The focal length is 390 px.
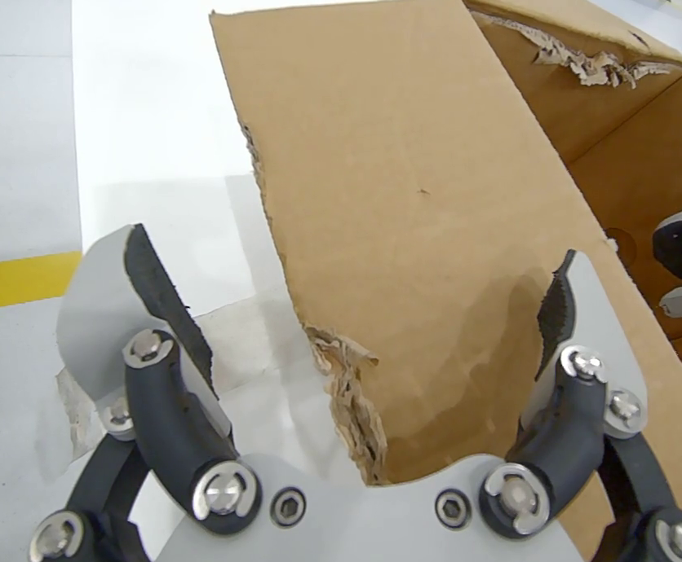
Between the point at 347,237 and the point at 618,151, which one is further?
the point at 618,151

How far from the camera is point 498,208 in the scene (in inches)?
5.14

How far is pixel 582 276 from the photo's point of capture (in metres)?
0.103

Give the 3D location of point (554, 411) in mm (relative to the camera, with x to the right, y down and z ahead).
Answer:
(41, 25, 74)

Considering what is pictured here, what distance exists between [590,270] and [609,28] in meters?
0.254

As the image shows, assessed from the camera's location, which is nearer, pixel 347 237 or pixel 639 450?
pixel 639 450

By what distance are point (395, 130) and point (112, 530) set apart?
0.427 ft

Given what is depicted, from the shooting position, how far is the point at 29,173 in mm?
897

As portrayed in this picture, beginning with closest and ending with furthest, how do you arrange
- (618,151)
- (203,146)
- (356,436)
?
(356,436) → (203,146) → (618,151)

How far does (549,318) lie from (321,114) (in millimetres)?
99

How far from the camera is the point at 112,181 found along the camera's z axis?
0.806 ft

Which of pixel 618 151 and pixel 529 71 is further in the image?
pixel 618 151

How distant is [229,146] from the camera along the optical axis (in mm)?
287

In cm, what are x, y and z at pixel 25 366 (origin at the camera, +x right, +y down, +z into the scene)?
(-60.2, 16.4, 77.5)

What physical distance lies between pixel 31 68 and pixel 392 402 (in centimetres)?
134.3

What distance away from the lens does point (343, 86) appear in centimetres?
13.7

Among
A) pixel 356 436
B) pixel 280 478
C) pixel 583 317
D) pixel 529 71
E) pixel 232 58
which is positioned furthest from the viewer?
pixel 529 71

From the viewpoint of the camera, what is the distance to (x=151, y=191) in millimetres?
252

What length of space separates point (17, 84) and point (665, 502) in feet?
4.487

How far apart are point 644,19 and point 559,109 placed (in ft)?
14.710

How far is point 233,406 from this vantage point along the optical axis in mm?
225

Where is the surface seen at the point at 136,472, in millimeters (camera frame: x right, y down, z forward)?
(-42, 39, 85)

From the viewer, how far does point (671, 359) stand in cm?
12.5
